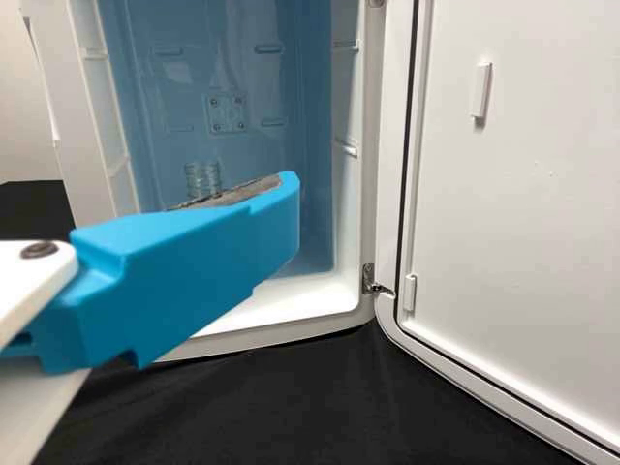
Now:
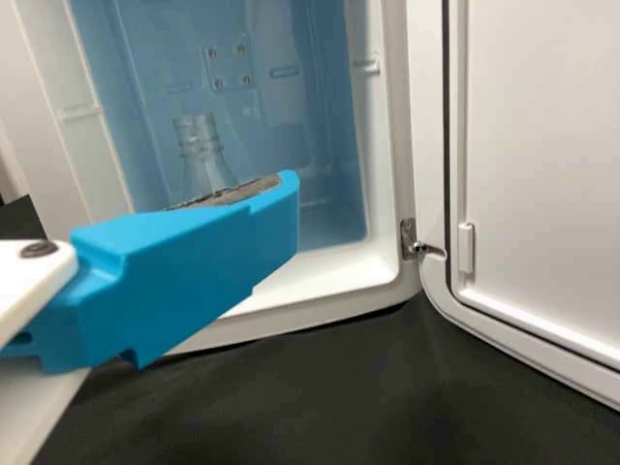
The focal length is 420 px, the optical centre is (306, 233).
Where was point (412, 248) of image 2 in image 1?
[370, 287]
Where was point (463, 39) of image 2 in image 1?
[418, 149]
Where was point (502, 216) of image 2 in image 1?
[436, 274]
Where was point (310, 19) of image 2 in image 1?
[299, 83]
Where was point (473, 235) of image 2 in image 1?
[415, 284]
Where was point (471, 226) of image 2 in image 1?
[414, 277]
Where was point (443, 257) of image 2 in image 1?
[392, 296]
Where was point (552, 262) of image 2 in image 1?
[466, 310]
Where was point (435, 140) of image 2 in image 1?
[393, 212]
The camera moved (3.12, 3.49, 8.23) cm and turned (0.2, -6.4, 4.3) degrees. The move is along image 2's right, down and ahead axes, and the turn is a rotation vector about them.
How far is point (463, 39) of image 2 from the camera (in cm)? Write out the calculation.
Same point in image 1: (418, 149)
Lens distortion: small
With the camera's turn undone = (418, 149) rotated by (-0.2, 6.4, -4.3) degrees = (463, 137)
Disparity in y = 137 − 39 = 98 px
Pixels from centre = 137 − 233 = -96 px
Depth = (focal length × move down − pixels from centre × move ahead) ÷ disparity = (420 × 3.49 − (-96) × 8.23) ÷ 98 = (1465.8 − (-790.08)) ÷ 98 = 2255.88 ÷ 98 = 23.0 cm
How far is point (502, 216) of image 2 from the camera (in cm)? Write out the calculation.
Same point in image 1: (436, 274)
Lens distortion: small
With the camera's turn undone = (436, 274) rotated by (-0.2, 6.4, -4.3) degrees = (492, 265)
Disparity in y = 265 − 216 = 49 px
Pixels from centre = 265 − 233 = 32 px
Depth = (focal length × move down − pixels from centre × move ahead) ÷ disparity = (420 × 3.49 − 32 × 8.23) ÷ 49 = (1465.8 − 263.36) ÷ 49 = 1202.44 ÷ 49 = 24.5 cm
